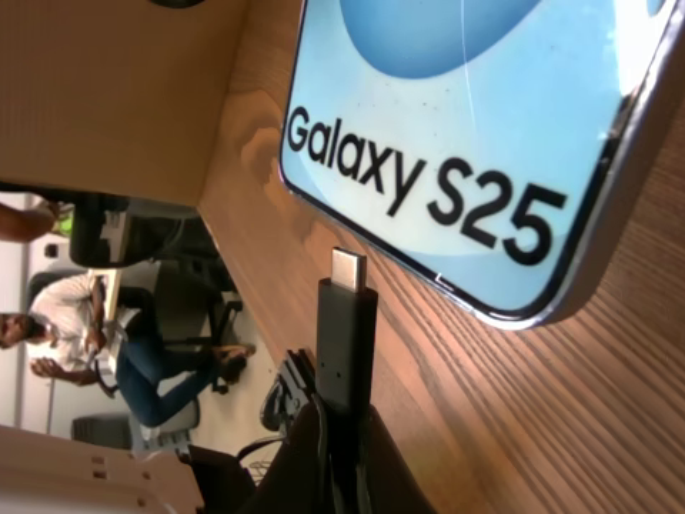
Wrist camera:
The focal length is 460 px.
Pixel (161, 463) is further than pixel (647, 464) by how much? Answer in a sentence.
The gap is 71 millimeters.
Give me the depth of pixel (33, 314). Tell me briefly.
Roughly 2470 millimeters from the viewpoint.
how far away is pixel (243, 337) from the camera in this shot
Answer in a sentence.
Its depth is about 2600 millimeters.
how far away is pixel (423, 80) from the camera in this shot
Tell me briefly.
Approximately 66 millimeters.
quick q: pixel (177, 242) farther from cam than pixel (421, 119)?
Yes
Estimate the distance that separates pixel (243, 337) and pixel (421, 119). Answer in a sentence.
That's roughly 2639 millimeters.
